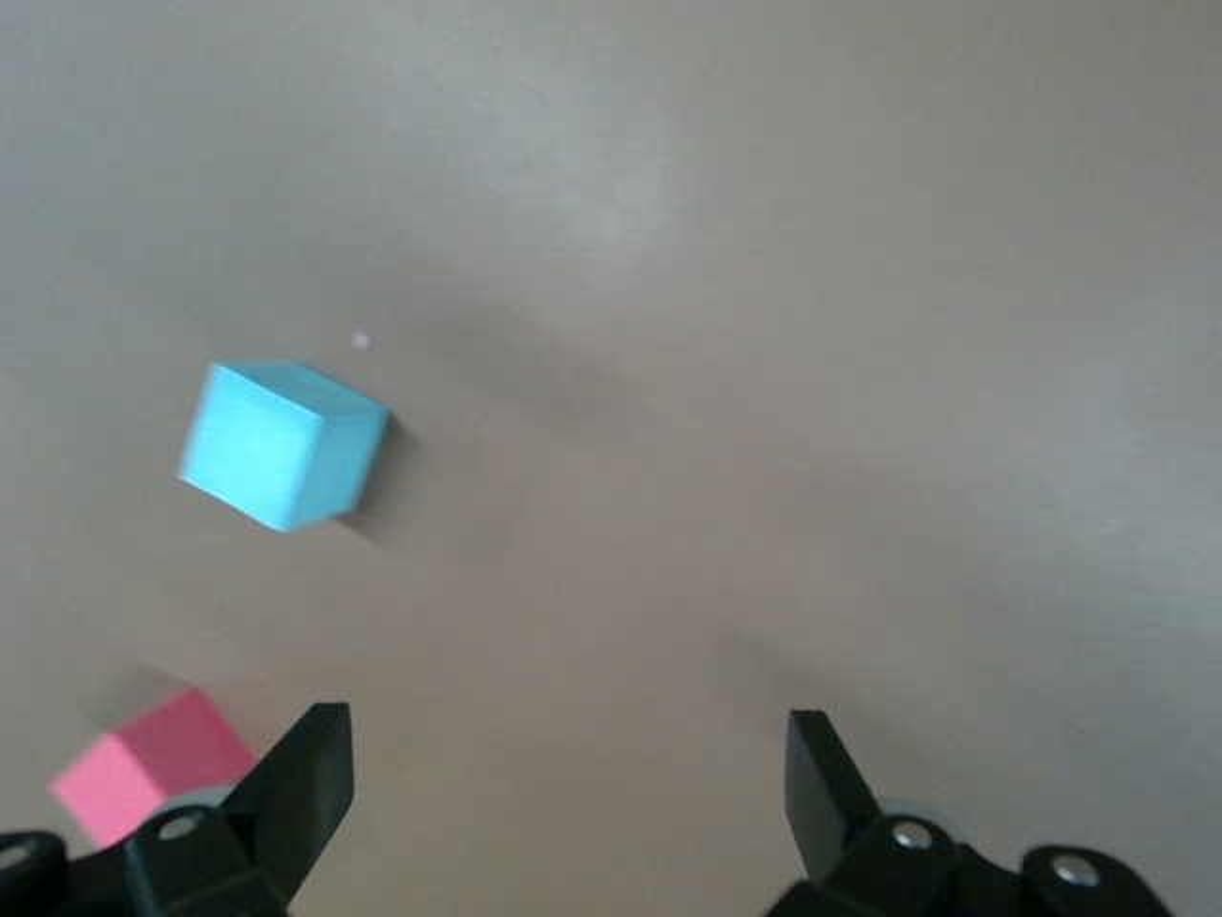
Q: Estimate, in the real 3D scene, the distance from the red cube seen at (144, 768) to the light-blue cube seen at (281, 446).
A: 20.6cm
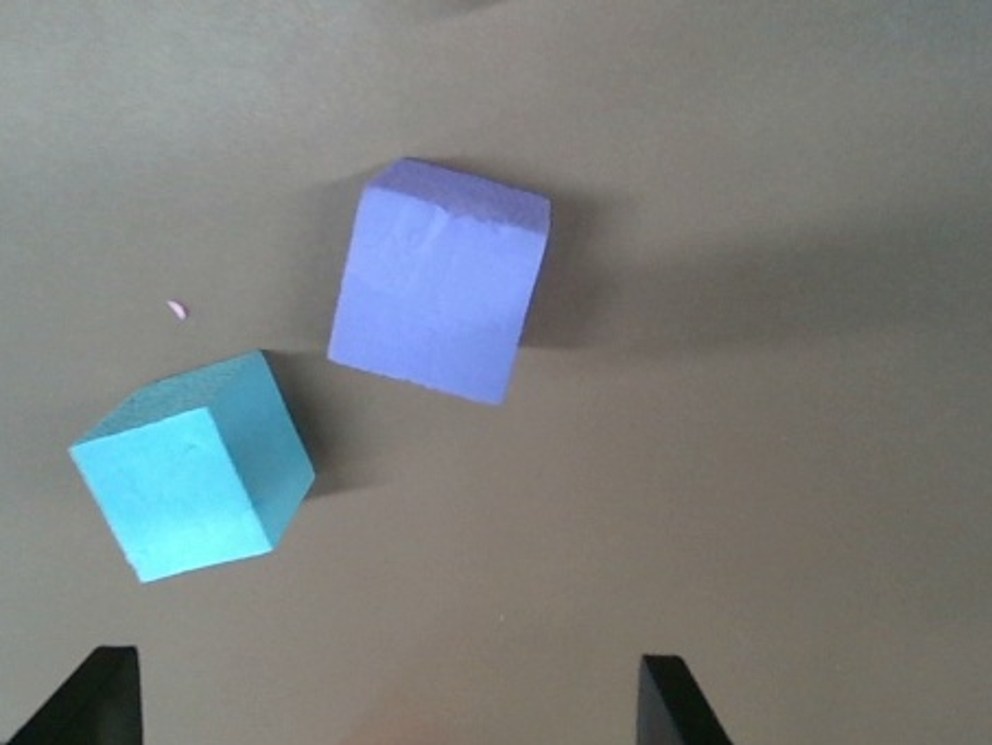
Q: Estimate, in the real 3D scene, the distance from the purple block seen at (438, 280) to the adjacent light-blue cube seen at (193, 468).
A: 11.5cm
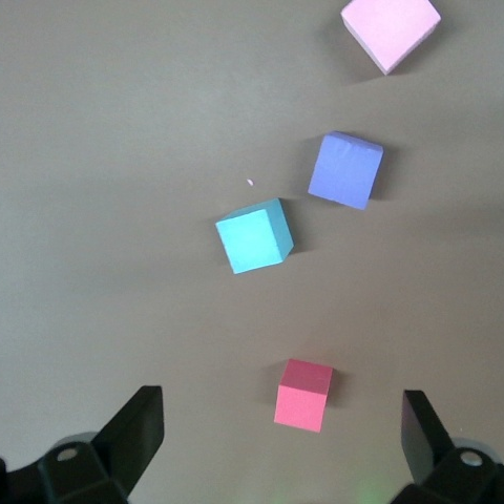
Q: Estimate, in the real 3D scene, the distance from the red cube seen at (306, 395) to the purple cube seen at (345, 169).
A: 27.8cm
